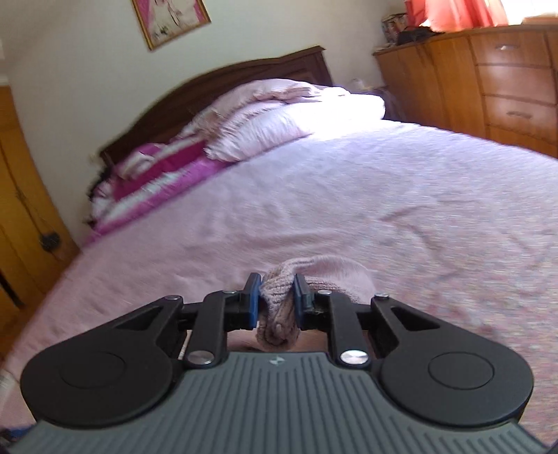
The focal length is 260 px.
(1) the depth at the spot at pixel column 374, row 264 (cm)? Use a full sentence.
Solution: Seen from the camera, the spot at pixel column 374, row 264 lies at a depth of 31 cm.
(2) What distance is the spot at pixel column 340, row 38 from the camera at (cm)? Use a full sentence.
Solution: From where the picture was taken, the spot at pixel column 340, row 38 is about 187 cm away.
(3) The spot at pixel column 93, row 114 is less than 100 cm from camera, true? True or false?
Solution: false
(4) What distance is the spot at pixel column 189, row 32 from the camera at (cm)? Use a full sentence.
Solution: The range from the camera to the spot at pixel column 189, row 32 is 173 cm.
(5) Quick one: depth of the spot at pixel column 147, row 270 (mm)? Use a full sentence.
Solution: In camera coordinates, the spot at pixel column 147, row 270 has a depth of 553 mm.
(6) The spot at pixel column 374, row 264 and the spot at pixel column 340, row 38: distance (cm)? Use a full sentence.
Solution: The direct distance between the spot at pixel column 374, row 264 and the spot at pixel column 340, row 38 works out to 232 cm.
